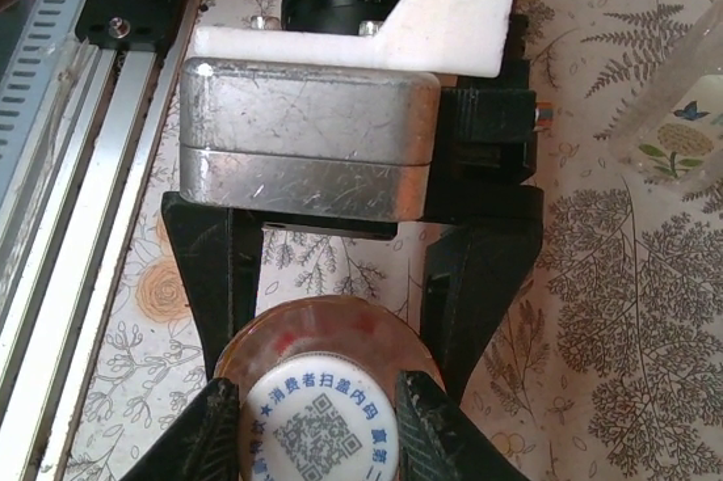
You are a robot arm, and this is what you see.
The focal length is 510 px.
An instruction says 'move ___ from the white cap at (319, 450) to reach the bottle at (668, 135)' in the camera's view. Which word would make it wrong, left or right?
left
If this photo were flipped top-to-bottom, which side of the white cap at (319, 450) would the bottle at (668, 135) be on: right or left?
right
